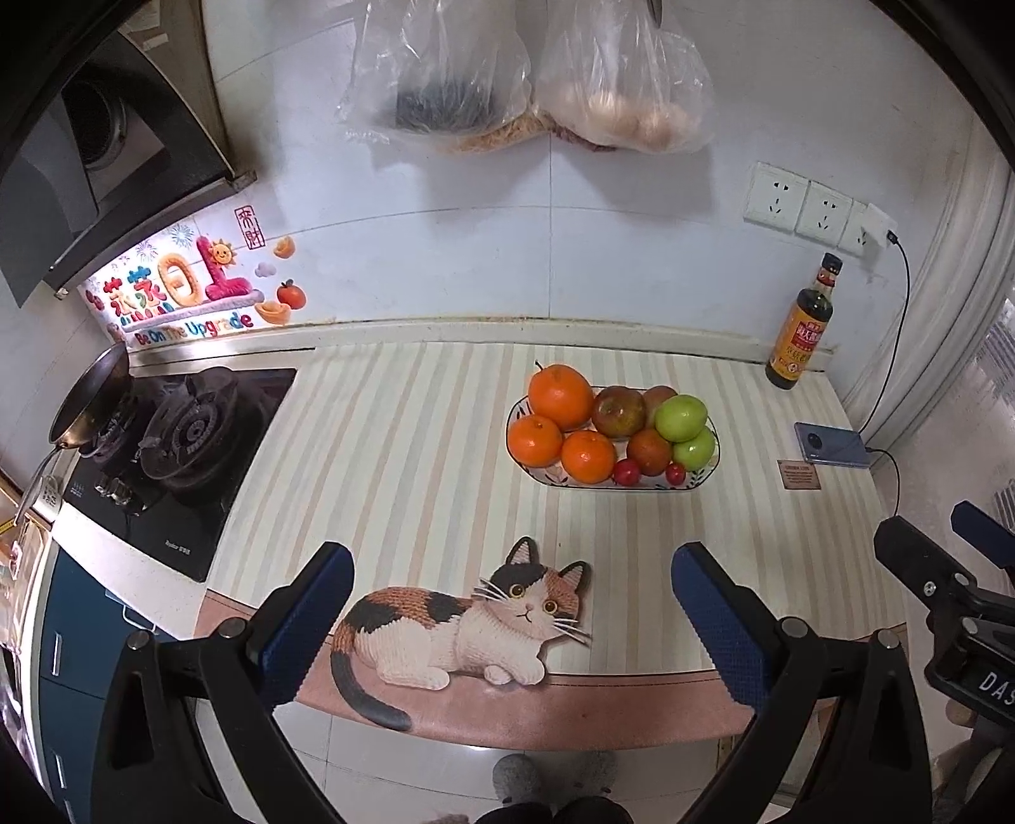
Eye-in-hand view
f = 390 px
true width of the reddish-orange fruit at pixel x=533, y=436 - 64 millimetres
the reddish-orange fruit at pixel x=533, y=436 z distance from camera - 437 millimetres
